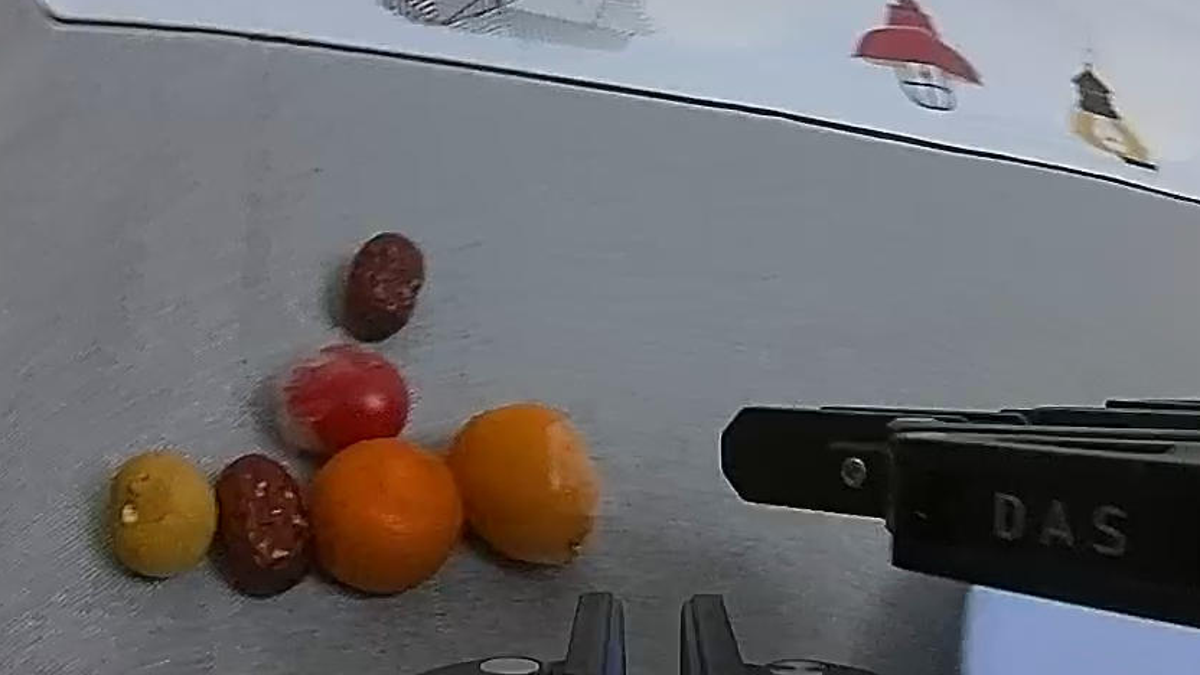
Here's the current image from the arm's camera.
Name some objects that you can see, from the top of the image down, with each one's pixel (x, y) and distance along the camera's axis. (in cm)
- brown dried date: [384, 280]; 29.6 cm
- small red fruit: [335, 398]; 25.5 cm
- orange fruit: [528, 482]; 25.6 cm
- orange fruit: [385, 514]; 23.6 cm
- small yellow fruit: [163, 518]; 21.6 cm
- brown dried date: [261, 538]; 22.9 cm

